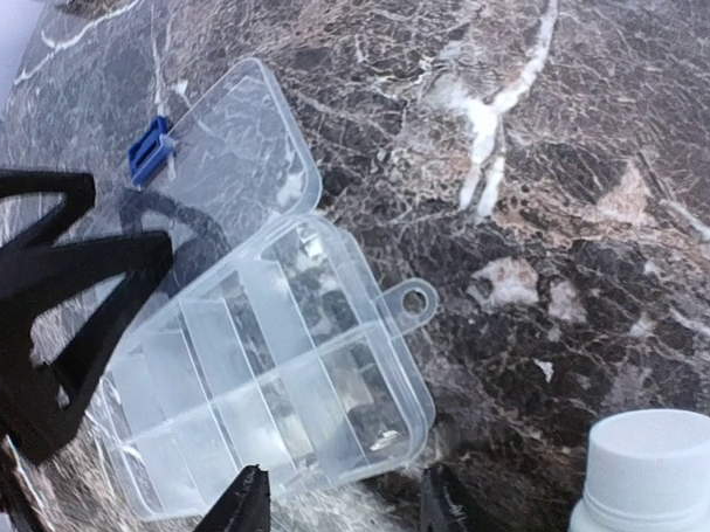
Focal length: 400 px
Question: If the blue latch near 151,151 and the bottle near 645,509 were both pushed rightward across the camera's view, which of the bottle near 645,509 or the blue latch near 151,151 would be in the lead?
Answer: the bottle

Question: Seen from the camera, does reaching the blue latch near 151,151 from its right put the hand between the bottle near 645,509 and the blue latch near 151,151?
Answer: yes

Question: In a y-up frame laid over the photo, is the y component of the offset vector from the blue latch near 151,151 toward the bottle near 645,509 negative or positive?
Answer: negative

